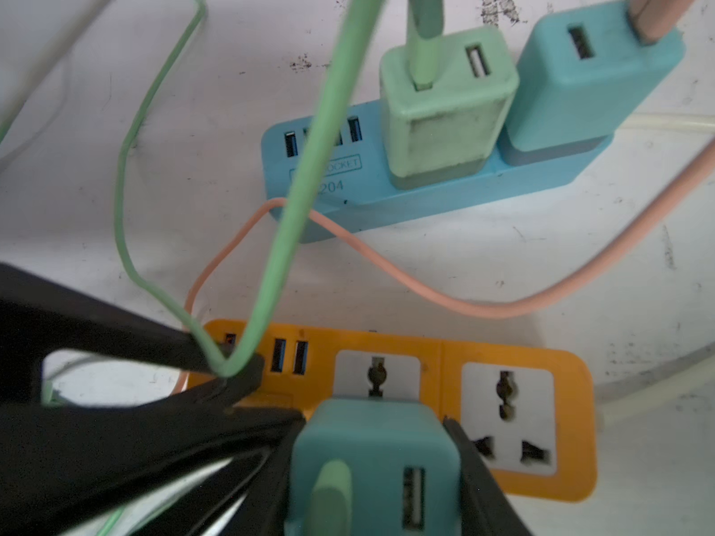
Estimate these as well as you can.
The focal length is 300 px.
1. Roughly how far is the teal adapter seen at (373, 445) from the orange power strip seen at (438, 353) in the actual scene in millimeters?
54
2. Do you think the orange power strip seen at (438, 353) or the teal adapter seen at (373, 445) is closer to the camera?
teal adapter
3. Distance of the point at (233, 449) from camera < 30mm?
No.
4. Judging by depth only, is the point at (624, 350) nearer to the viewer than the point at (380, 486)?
No.
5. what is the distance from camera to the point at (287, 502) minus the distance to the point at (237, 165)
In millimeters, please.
-110
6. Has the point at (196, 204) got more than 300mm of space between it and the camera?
No.
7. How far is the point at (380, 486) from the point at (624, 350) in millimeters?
137
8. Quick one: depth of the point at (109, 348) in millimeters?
87
